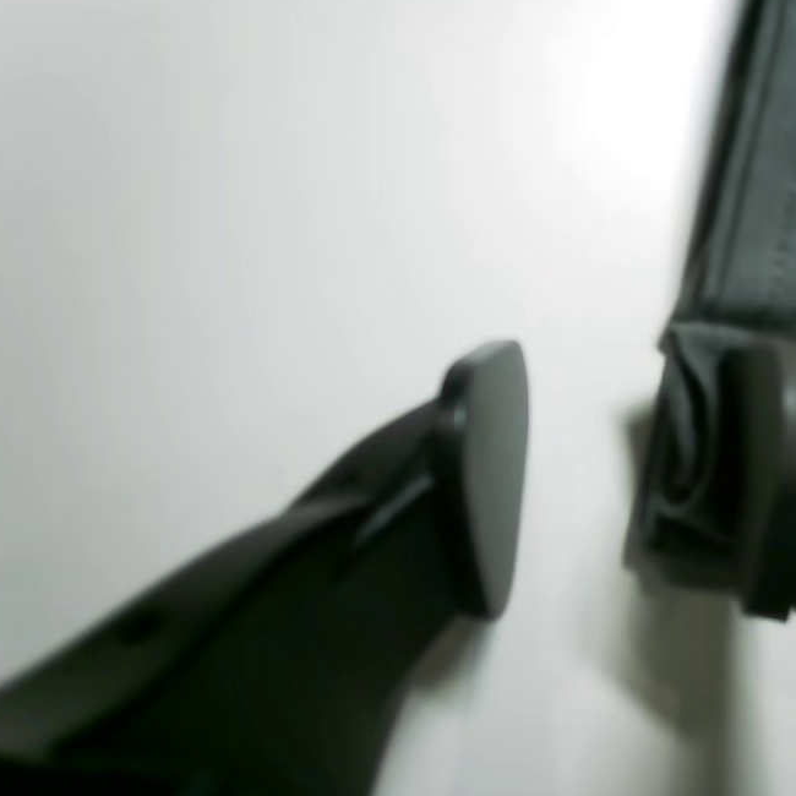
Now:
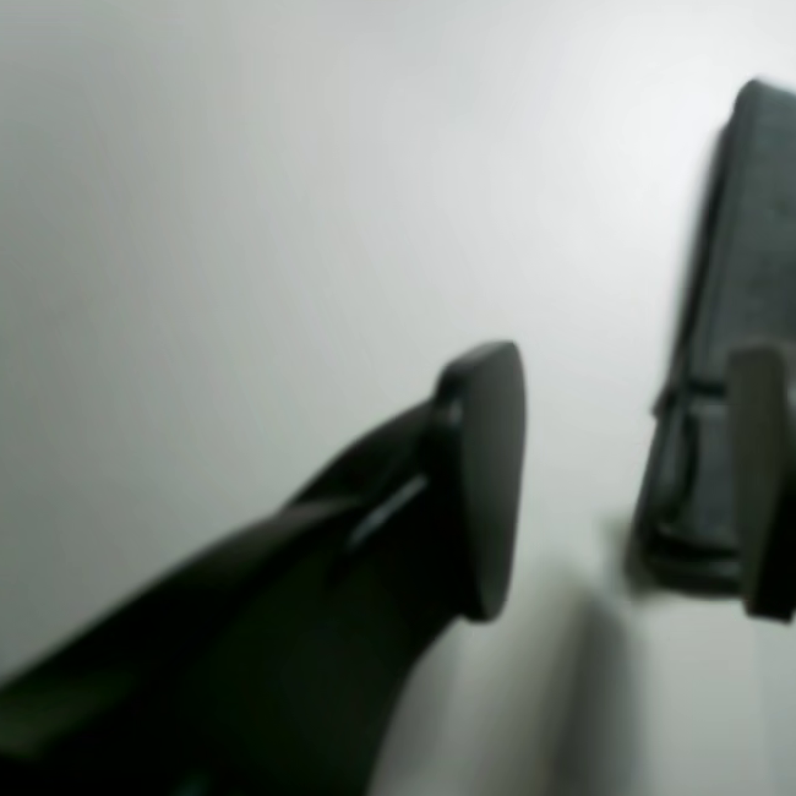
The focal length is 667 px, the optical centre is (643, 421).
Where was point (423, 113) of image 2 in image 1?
out of view
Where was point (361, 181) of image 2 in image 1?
out of view
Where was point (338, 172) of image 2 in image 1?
out of view
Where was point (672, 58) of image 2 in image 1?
out of view
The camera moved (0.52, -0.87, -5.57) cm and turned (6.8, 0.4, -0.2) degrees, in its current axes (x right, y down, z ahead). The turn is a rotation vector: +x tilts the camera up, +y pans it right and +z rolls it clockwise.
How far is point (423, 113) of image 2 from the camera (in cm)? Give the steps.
Match in image 1: out of view, so can't triangulate
Depth by eye ≈ 18.3 cm
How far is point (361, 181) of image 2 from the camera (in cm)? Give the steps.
Match in image 1: out of view, so can't triangulate
Depth by eye ≈ 17.9 cm
